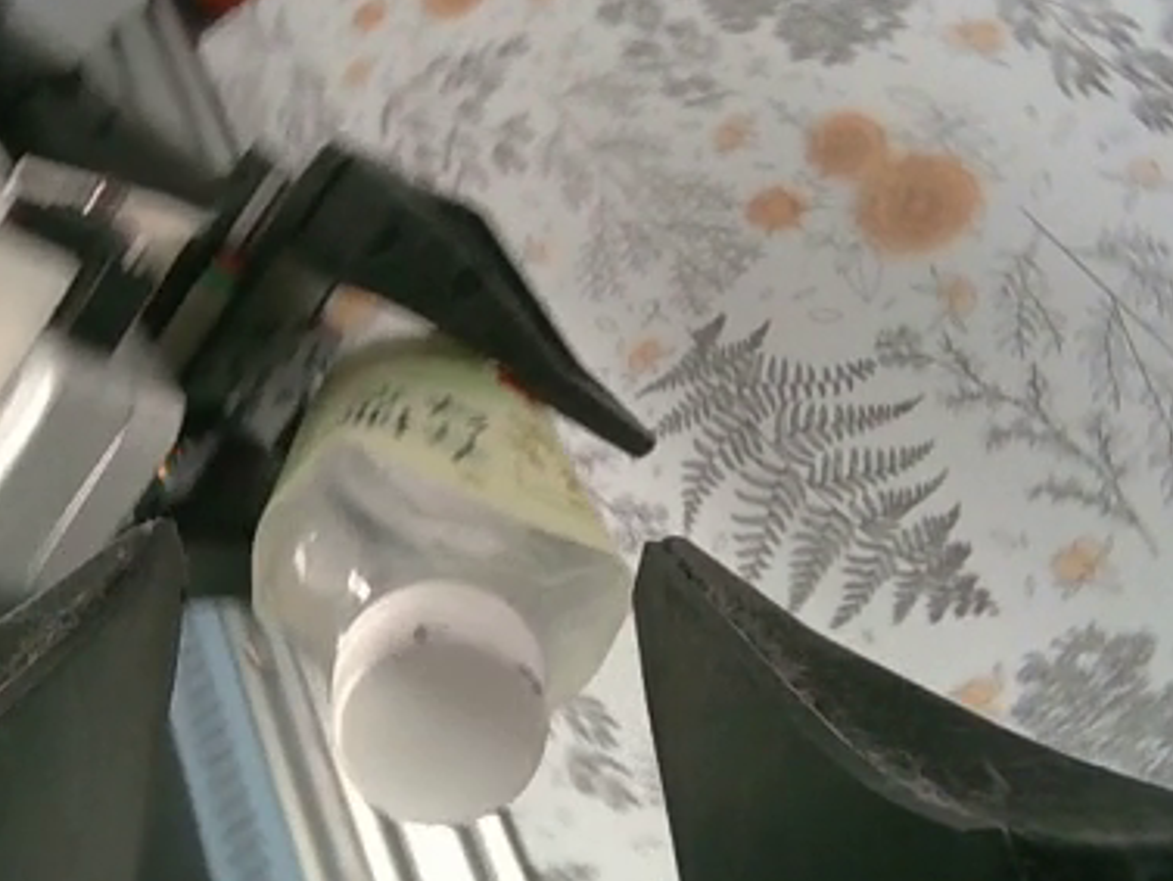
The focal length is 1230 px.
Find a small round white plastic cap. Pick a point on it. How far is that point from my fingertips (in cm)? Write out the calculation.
Where the fingertips would meet: pixel (405, 557), depth ≈ 14.9 cm
Small round white plastic cap: pixel (446, 720), depth ≈ 16.2 cm
Ahead = object depth − fingertip depth = 16.2 − 14.9 = 1.3 cm
Right of the fingertips ≈ 0.5 cm
Down from the fingertips ≈ 2.3 cm
Straight-line distance = √(ahead² + right² + down²) = √(1.3² + 0.5² + 2.3²) = 2.7 cm
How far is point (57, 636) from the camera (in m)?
0.11
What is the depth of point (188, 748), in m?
0.55
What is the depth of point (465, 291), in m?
0.26
